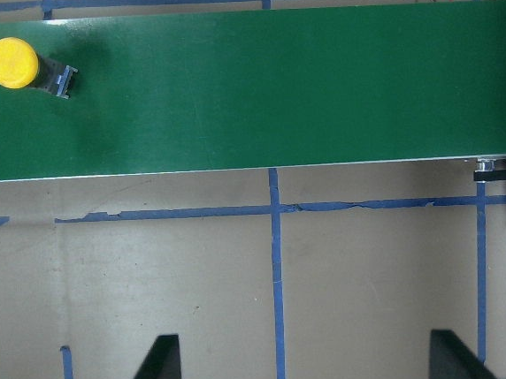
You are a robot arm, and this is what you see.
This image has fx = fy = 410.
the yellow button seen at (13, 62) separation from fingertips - 32.3 centimetres
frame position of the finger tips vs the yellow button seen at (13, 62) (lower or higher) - lower
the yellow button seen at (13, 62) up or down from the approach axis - up
